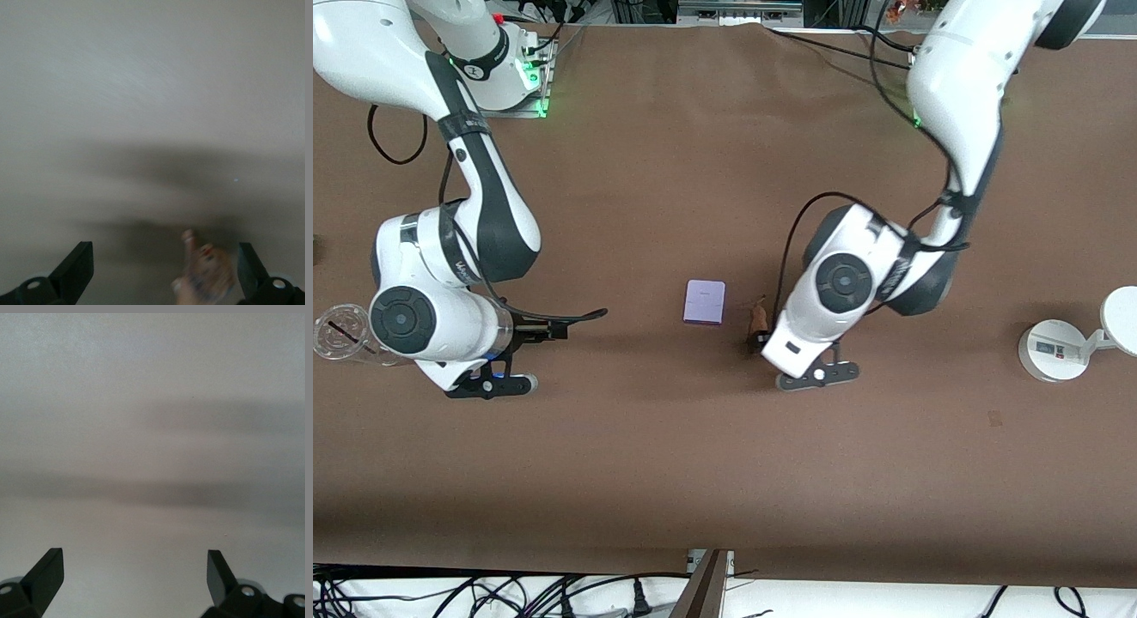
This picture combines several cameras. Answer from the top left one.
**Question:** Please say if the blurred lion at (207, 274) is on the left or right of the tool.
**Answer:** Right, judging by the image.

